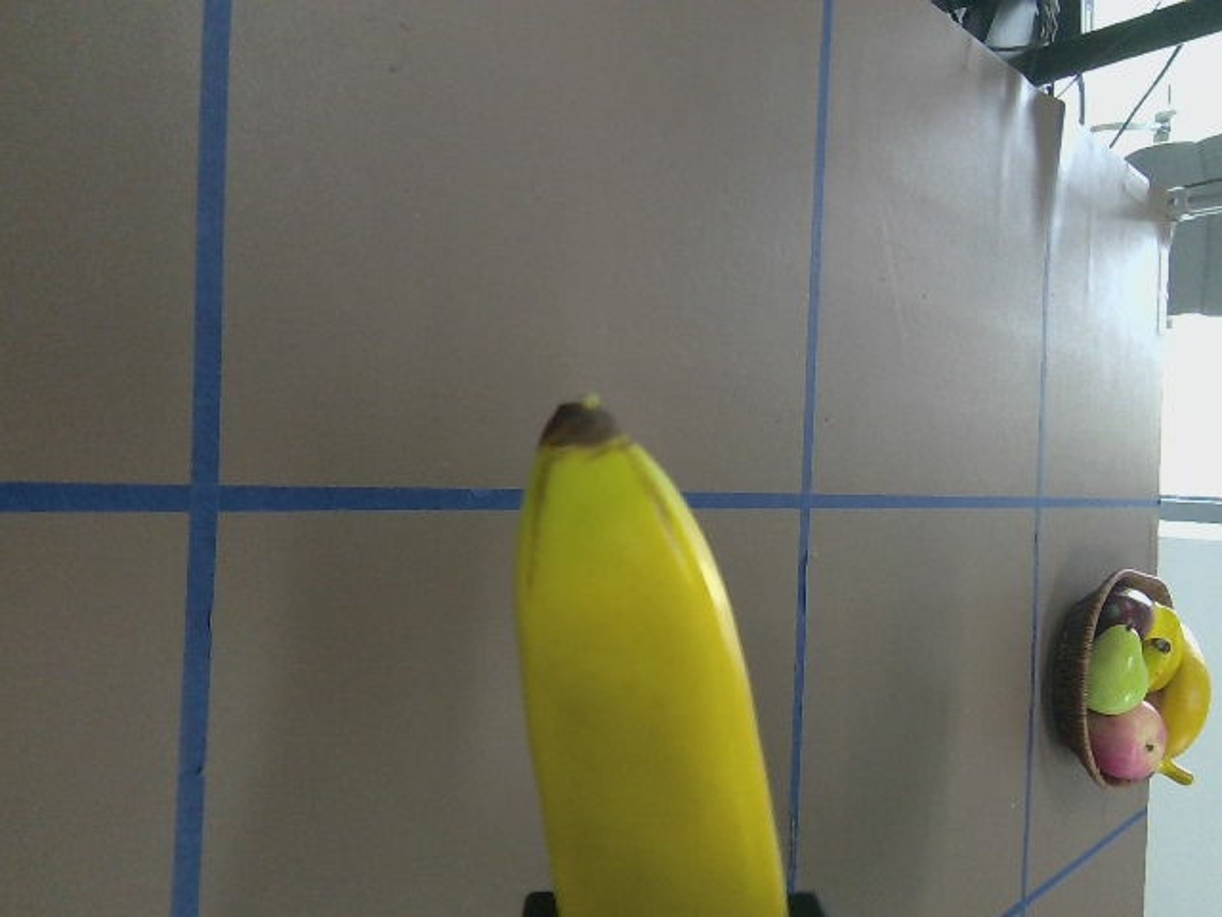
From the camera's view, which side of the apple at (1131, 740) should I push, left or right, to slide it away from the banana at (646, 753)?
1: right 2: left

2

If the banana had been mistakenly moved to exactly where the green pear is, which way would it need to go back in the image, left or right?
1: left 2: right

1

